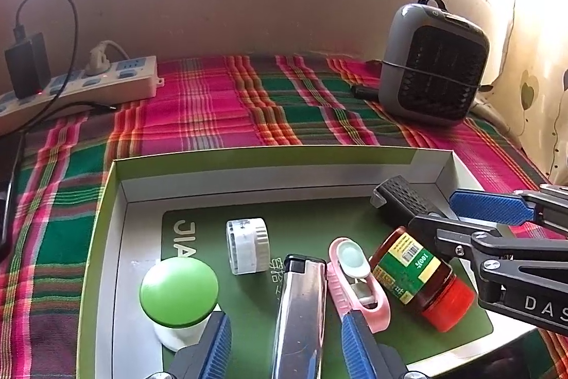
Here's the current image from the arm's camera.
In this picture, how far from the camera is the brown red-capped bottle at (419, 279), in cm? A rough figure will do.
15 centimeters, roughly.
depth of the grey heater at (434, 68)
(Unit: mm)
Roughly 265 millimeters from the viewpoint.
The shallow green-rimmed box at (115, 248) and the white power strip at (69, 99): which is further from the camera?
The more distant is the white power strip.
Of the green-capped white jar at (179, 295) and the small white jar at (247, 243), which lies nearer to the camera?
Going with the green-capped white jar.
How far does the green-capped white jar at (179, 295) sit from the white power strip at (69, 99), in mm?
approx 277 millimeters
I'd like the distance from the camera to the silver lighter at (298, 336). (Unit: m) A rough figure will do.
Somewhere near 0.14 meters.
